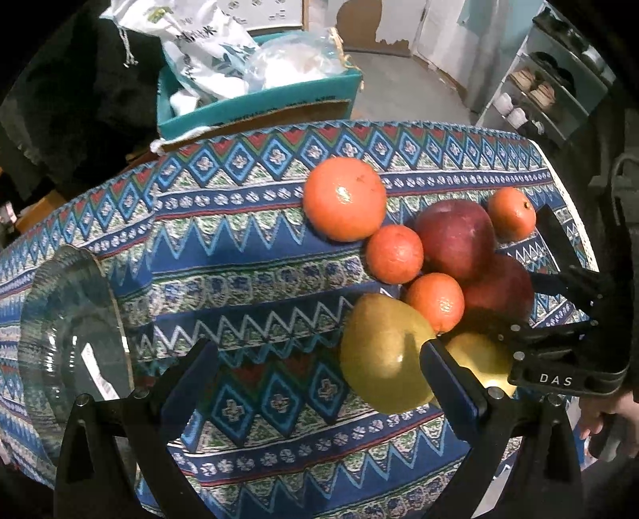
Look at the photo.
Give me the range from the camera to the point at (436, 377). In centimeters, please. Number only.
8.8
how far apart the point at (483, 353) and the point at (487, 318)
In centimeters, please. Number only.
2.7
How distant is the point at (366, 475) from the point at (338, 259)? In centimeters, please. Number only.
17.8
